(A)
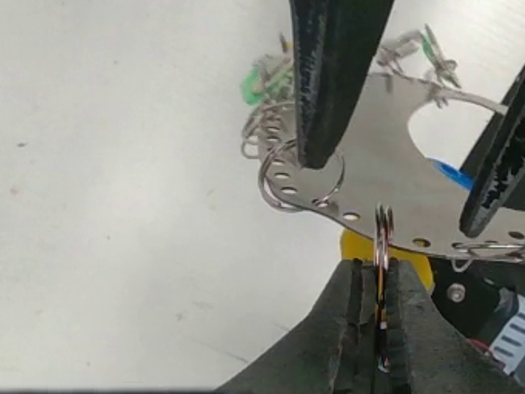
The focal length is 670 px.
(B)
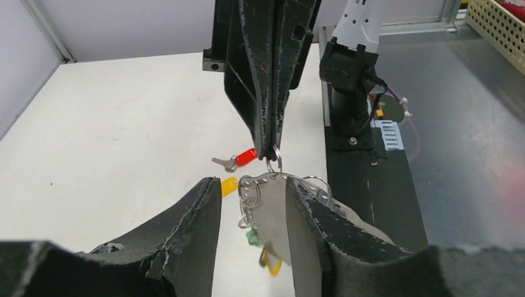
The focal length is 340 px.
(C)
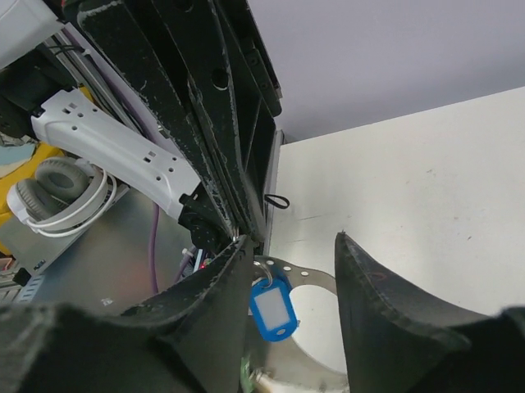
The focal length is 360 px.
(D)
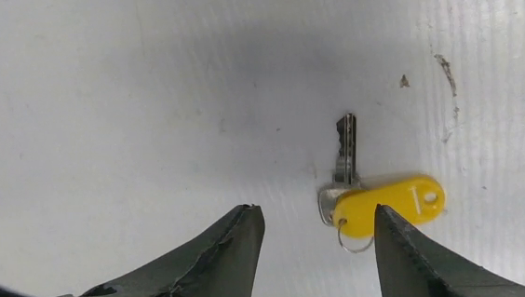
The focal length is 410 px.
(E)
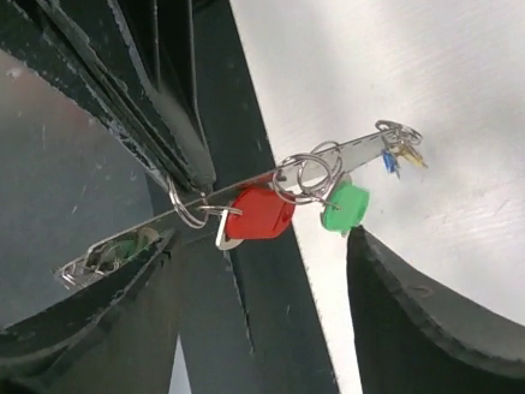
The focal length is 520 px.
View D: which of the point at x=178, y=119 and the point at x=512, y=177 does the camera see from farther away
the point at x=178, y=119
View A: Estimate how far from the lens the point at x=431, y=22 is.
approximately 42.3 cm
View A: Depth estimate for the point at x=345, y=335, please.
approximately 9.6 cm
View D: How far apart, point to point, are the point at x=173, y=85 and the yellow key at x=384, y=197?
approximately 9.5 cm
